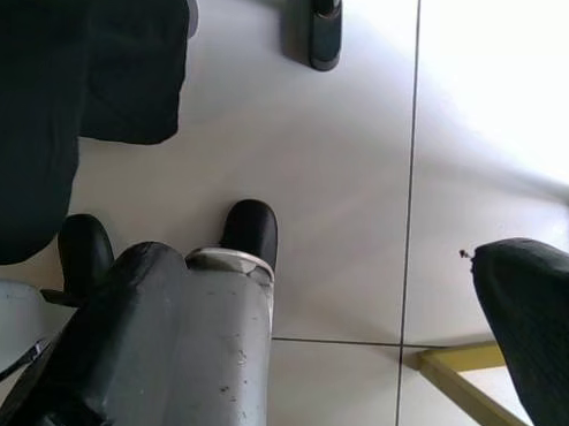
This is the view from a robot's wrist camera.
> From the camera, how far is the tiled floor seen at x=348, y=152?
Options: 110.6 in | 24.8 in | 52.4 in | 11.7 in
24.8 in
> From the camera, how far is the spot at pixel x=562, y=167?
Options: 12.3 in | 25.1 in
25.1 in
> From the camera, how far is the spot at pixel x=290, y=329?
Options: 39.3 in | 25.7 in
25.7 in
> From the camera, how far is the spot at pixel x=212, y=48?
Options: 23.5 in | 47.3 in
23.5 in
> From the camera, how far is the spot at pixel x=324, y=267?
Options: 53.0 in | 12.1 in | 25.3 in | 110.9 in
25.3 in
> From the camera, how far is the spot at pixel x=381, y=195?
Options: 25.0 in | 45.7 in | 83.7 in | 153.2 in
25.0 in
